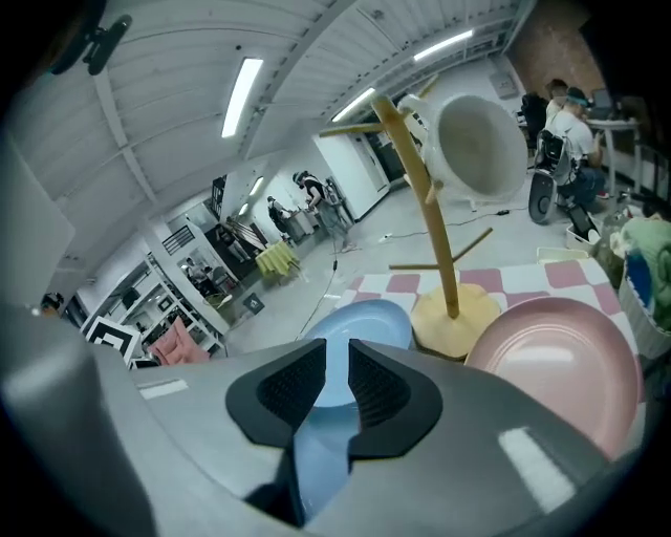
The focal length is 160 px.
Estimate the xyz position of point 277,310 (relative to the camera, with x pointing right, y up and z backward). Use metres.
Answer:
(-0.858, -0.699, -2.165)

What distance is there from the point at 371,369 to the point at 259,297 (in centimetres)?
341.4

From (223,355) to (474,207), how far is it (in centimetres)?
391.8

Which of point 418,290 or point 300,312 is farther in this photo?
point 300,312

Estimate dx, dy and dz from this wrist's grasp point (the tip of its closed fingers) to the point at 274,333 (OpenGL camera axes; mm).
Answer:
(-736, -785, -1622)

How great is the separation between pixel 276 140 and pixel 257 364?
14.203 ft

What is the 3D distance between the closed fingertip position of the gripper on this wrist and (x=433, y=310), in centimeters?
24.7

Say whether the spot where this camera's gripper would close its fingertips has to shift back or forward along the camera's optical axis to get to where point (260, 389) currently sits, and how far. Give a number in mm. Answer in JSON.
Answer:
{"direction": "back", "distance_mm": 57}

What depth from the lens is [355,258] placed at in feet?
7.359

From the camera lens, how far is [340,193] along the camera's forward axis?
11.722 ft

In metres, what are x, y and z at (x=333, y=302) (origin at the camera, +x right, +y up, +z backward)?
(-0.027, -0.418, -1.634)

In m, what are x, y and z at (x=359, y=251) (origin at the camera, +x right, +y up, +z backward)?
(0.347, 0.179, -2.403)

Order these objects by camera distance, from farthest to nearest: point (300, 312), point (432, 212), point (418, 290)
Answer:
point (300, 312), point (418, 290), point (432, 212)

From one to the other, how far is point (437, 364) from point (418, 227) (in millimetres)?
2303

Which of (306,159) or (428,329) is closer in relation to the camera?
(428,329)

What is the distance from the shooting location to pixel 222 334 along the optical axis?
2.394 meters

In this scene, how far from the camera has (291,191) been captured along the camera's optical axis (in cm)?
418.4

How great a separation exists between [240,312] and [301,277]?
4.695ft

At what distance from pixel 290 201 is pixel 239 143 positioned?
2182 mm

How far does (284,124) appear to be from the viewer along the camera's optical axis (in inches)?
102.95

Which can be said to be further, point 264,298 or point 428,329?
point 264,298

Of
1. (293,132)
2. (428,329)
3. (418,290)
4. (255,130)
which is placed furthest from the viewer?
(293,132)

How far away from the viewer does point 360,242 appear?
104.94 inches

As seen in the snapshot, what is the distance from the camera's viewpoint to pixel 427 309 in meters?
0.273

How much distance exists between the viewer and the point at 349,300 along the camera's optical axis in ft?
1.457

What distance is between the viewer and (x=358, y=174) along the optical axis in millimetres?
3887

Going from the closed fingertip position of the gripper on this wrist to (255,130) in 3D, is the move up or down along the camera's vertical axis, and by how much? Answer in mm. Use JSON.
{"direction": "up", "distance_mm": 2371}
